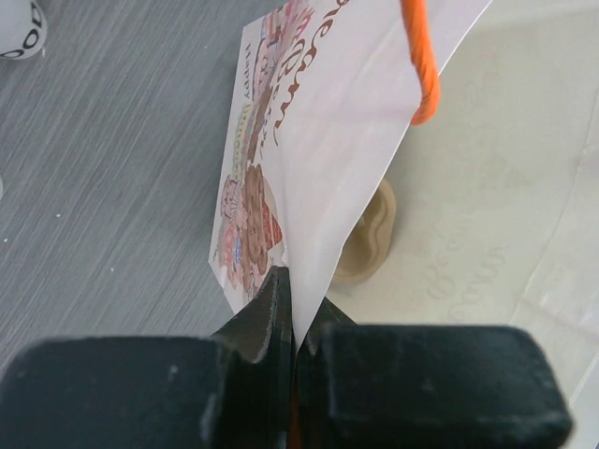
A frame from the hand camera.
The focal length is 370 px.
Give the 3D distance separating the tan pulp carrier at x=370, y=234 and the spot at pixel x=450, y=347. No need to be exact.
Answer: 25 centimetres
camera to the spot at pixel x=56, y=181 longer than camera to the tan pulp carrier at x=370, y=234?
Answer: yes
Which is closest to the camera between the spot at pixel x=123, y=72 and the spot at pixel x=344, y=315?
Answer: the spot at pixel x=344, y=315
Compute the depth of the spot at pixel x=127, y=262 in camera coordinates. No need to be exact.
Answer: 38 centimetres
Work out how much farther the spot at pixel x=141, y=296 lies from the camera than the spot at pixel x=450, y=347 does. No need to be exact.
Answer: 35 centimetres
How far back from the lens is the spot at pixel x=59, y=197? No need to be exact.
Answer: 36 centimetres
